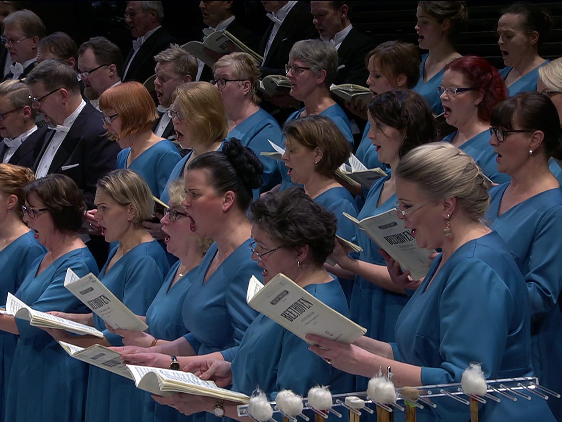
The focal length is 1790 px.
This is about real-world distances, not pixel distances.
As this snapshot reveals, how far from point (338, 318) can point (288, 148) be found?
125 inches

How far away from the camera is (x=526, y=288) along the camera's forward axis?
4.75 metres

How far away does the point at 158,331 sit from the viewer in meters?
6.77

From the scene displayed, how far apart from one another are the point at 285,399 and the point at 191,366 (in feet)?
5.31

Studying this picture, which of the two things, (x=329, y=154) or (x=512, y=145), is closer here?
(x=512, y=145)

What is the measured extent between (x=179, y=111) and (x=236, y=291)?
278 cm

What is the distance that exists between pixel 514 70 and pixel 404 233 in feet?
11.8

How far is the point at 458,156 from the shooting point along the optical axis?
4674 millimetres

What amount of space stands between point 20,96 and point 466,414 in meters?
6.94

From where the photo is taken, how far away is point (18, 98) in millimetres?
11022

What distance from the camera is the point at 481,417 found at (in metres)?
4.54

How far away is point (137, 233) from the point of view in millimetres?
7583

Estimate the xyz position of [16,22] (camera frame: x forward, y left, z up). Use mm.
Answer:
(13292, 1956, 1391)

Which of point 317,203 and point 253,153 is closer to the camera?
point 317,203

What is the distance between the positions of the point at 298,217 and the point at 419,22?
4330 millimetres

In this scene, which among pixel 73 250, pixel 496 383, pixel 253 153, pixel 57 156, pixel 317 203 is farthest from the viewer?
pixel 57 156

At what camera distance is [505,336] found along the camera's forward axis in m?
4.47

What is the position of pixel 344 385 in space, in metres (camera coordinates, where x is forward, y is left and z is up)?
(5.31, -0.19, -0.51)

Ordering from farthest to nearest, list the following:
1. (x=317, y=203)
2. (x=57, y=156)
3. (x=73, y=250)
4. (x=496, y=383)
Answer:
(x=57, y=156)
(x=73, y=250)
(x=317, y=203)
(x=496, y=383)

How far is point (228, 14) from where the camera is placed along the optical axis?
12560 millimetres

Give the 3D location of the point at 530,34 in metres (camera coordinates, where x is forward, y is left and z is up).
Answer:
(8.90, -1.24, 0.88)

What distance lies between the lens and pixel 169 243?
6983 mm
